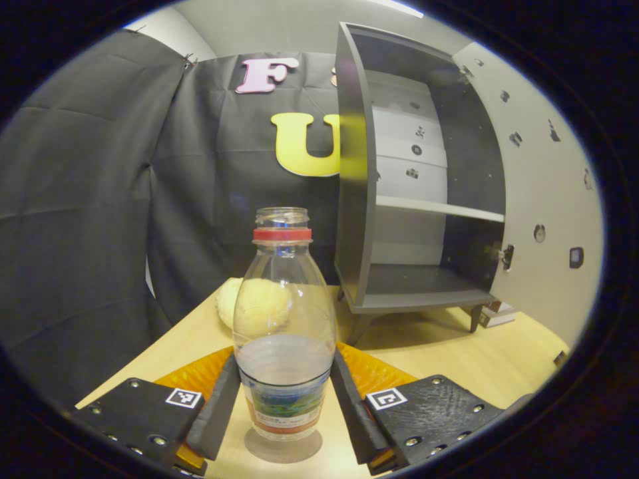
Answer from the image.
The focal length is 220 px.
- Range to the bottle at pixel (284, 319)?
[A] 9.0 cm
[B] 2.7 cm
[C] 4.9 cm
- A
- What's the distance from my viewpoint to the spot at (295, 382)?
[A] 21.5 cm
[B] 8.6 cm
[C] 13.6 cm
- B
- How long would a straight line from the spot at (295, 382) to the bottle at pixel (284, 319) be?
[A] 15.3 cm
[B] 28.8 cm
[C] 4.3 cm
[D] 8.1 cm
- C
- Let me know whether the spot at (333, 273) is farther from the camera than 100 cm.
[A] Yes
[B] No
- B
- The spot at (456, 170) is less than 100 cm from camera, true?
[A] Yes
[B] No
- A
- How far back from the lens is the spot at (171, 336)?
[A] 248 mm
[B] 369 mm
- B
